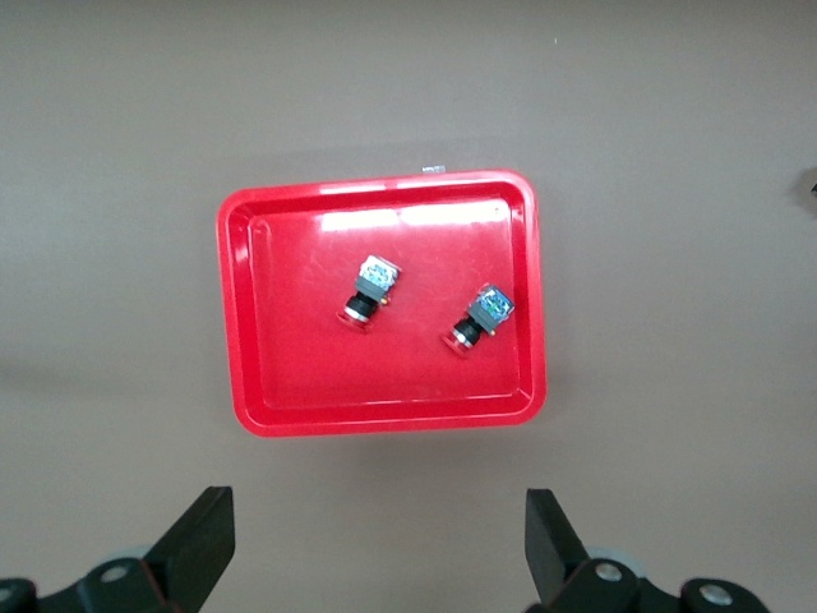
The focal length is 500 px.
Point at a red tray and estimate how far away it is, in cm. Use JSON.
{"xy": [461, 230], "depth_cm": 53.1}
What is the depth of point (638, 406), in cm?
53.7
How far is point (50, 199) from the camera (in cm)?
54.9
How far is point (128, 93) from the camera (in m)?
0.536
